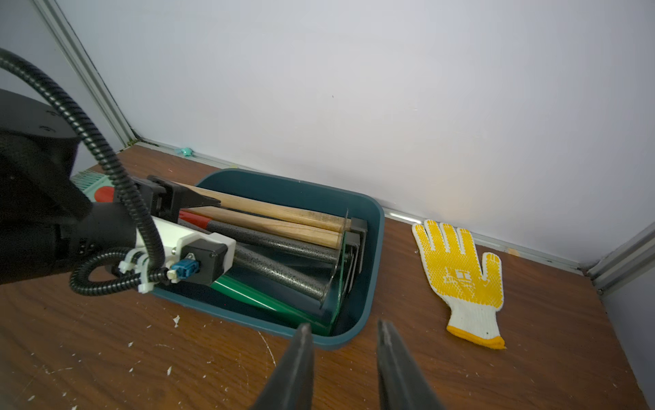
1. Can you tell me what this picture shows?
A robot arm reaches over a bin of long-handled tools on a wooden-looking surface, with a work glove lying nearby.
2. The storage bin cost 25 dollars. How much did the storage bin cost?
The storage bin cost 25 dollars.
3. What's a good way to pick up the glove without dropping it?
Pinch the fabric at its cuff
4. distance camera the box at (375, 219)
Give it in centimeters.
Maybe 39.7 centimetres.
5. For the log: distance between the box at (375, 219) and the yellow-dotted glove at (457, 277)? Give it in centimeters.
approx 15.9 centimetres
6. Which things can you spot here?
Robot arm, bin of long-handled tools, work glove, table
7. Tell me how far into the scene pixel (228, 31) sits, measured from the camera. Give it in centimeters.
Approximately 40.1 centimetres.
